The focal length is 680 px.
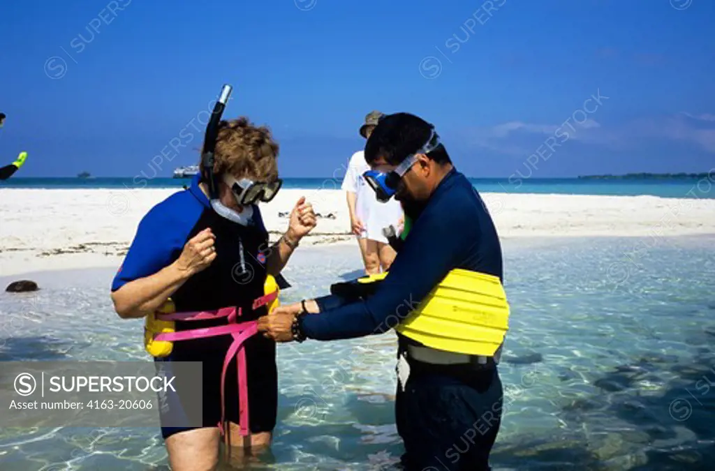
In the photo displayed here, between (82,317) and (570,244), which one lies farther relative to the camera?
(570,244)

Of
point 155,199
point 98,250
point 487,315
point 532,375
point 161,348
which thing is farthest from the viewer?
point 155,199

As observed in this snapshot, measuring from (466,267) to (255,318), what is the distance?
1387 millimetres

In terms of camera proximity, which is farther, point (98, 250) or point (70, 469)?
point (98, 250)

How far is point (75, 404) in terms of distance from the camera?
19.3 feet

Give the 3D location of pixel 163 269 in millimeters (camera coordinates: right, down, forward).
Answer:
(-909, 161, 3207)

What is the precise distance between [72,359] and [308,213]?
4287mm

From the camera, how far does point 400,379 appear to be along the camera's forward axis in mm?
3104

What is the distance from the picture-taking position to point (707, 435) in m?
5.17

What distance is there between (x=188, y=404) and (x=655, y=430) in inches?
147

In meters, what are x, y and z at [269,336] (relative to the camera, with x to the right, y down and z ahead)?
(-0.42, 0.48, 3.27)

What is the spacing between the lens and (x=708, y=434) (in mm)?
5195

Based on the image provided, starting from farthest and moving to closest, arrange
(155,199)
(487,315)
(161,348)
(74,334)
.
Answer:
(155,199), (74,334), (161,348), (487,315)

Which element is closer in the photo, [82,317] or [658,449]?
[658,449]

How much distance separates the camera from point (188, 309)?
11.4 feet

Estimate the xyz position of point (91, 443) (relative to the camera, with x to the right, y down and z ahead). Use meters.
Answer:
(-1.99, 1.55, 5.11)

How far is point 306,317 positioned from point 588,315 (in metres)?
7.05

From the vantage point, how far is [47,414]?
5664 mm

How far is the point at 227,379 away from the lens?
11.9 feet

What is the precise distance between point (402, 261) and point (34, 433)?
3.90m

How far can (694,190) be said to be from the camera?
56625 millimetres

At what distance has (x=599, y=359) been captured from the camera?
7.20 m

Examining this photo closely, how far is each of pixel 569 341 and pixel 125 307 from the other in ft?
19.4
